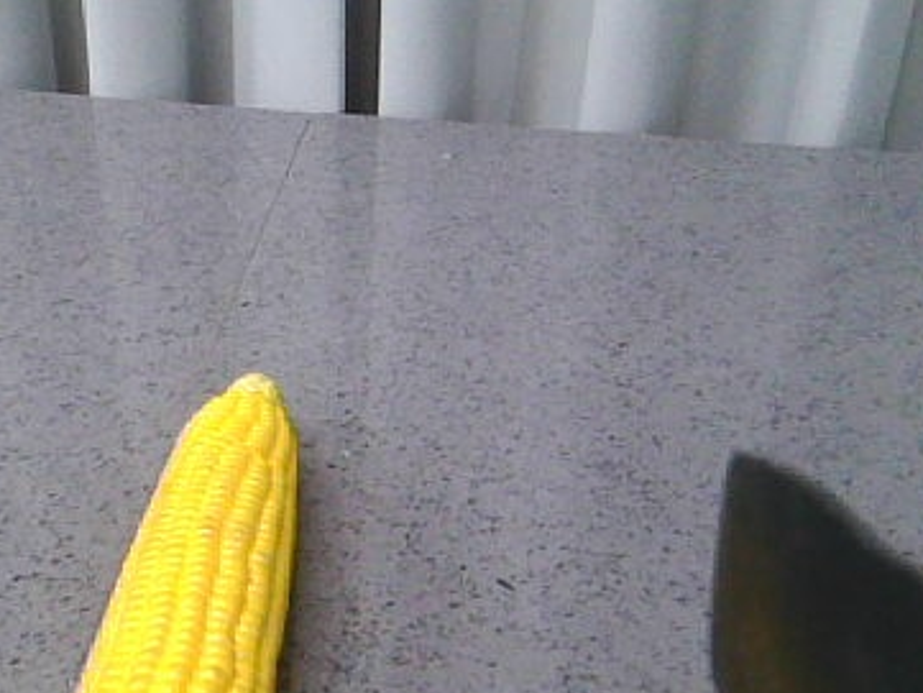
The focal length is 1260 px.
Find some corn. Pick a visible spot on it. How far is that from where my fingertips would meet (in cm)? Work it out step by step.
Where the fingertips would meet: at (328, 599), depth ≈ 11.7 cm
Corn: at (177, 691), depth ≈ 30.8 cm
Ahead = object depth - fingertip depth = 30.8 - 11.7 = 19.1 cm
Right of the fingertips ≈ -3.2 cm
Down from the fingertips ≈ 7.5 cm
Total distance = √(ahead² + right² + down²) = √(19.1² + (-3.2)² + 7.5²) = 20.8 cm
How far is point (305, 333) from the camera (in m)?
0.529
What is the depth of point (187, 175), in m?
0.659
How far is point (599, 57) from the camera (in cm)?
70.3
